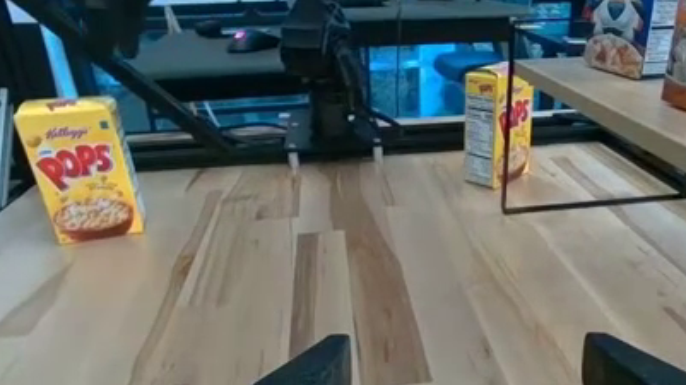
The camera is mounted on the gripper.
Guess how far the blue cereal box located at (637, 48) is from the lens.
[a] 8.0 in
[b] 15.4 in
b
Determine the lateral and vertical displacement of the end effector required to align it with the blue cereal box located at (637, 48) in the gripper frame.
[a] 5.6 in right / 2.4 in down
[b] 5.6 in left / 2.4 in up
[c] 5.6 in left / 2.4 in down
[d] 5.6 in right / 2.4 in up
d
